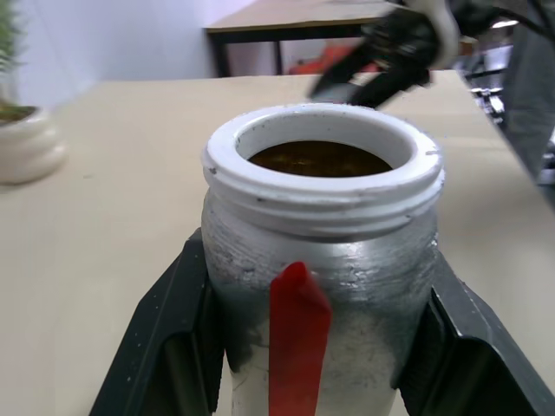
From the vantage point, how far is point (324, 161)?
75mm

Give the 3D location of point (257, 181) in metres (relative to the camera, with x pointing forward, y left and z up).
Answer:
(0.053, 0.003, 0.004)

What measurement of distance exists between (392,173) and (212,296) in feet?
0.13

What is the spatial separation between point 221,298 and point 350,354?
25mm

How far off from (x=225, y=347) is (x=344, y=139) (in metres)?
0.05

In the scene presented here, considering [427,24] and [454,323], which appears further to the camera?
[427,24]

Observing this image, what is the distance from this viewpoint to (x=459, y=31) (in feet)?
0.81

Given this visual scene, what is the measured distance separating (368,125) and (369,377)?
1.92 inches

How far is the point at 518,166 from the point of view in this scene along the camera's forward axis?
0.37 meters

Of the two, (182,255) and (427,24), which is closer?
(182,255)

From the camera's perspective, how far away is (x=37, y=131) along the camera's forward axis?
452mm

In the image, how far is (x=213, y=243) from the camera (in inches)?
2.38

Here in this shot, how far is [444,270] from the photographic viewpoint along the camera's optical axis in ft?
0.22

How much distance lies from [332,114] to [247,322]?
0.147 ft

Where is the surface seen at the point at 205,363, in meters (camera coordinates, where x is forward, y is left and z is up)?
(0.063, 0.013, -0.029)

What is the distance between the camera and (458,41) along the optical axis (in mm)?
246

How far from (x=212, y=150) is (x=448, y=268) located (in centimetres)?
5.2

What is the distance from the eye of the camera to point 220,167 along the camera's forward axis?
5.7 centimetres

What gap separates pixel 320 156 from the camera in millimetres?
75

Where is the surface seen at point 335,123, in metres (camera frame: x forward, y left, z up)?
(0.072, -0.012, 0.017)
